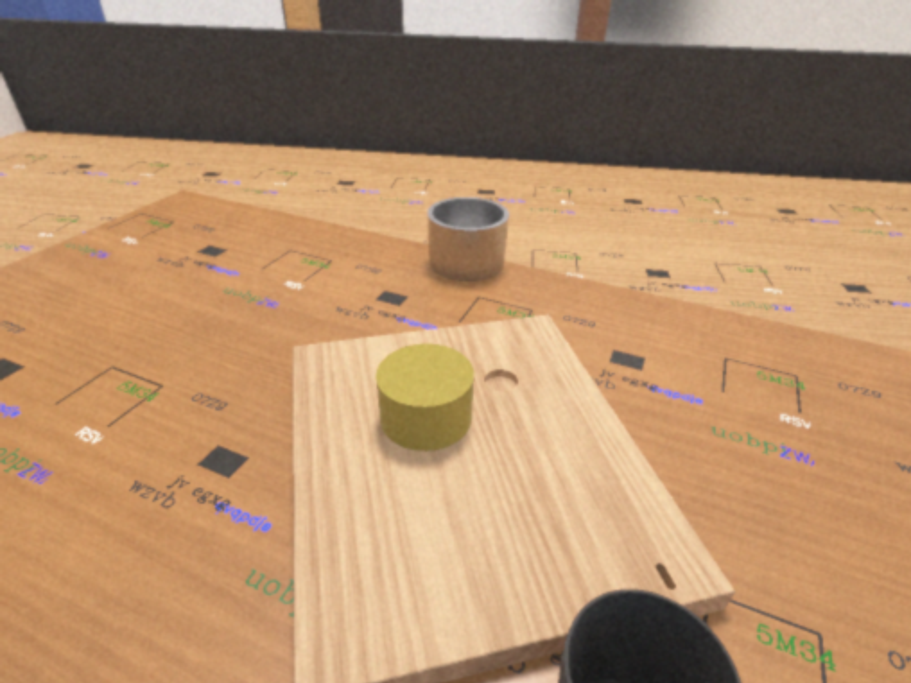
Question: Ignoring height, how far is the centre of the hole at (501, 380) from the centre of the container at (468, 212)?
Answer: Approx. 17.0 cm.

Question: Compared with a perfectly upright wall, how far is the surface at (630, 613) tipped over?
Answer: Approx. 2 deg.

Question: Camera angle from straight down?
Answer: Approx. 53 deg.

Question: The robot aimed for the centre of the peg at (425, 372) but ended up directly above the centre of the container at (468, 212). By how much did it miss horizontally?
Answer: Approx. 20.1 cm.

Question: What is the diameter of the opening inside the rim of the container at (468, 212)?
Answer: Approx. 5.8 cm.

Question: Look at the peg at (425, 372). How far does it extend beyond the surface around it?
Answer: Approx. 3.1 cm.

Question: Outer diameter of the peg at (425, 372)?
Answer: Approx. 4.9 cm.

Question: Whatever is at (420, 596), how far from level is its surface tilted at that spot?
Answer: Approx. 0 deg.

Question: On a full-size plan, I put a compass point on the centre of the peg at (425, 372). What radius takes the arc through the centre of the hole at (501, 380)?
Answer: Approx. 5.2 cm.

